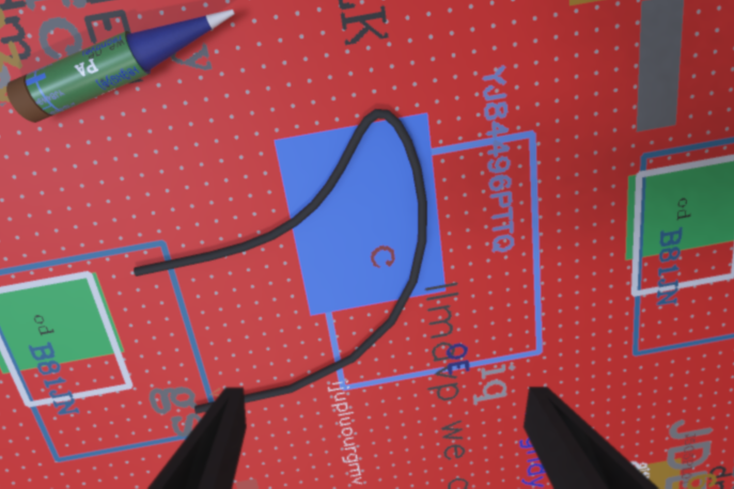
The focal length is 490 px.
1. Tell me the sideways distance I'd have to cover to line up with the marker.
Should be 10.3 cm left.
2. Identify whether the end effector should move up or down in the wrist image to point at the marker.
Up, in the image.
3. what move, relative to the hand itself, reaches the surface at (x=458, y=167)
The fingertips need to go 4.9 cm right, 2.1 cm up and 15.0 cm forward.
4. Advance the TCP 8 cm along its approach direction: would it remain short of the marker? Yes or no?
Yes.
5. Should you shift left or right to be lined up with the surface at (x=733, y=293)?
It's right for the surface at (x=733, y=293).
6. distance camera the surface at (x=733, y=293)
27.2 cm.
